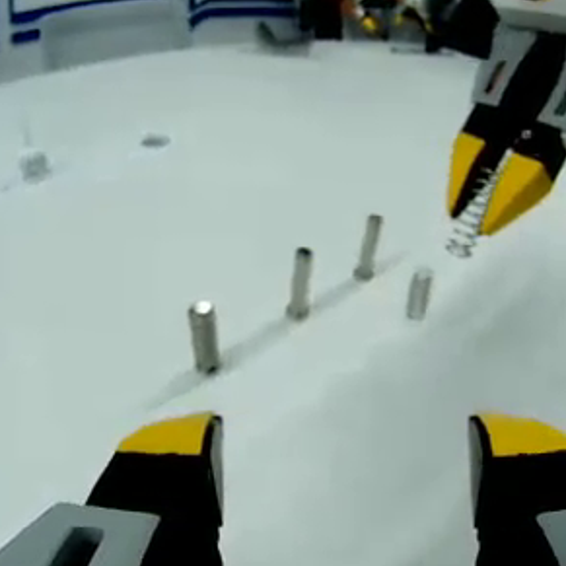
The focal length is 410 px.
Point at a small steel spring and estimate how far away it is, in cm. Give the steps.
Pixel: (463, 240)
Edges: (457, 256), (485, 173)
Size in pixels = √((485 - 457)² + (256 - 173)²) = 88 px
Actual size ≈ 4.9 cm
Distance = focal length × actual size / size in pixels = 410 × 4.9 / 88 = 22.8 cm
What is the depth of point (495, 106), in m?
0.22
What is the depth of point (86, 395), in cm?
20.6
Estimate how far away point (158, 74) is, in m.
0.78
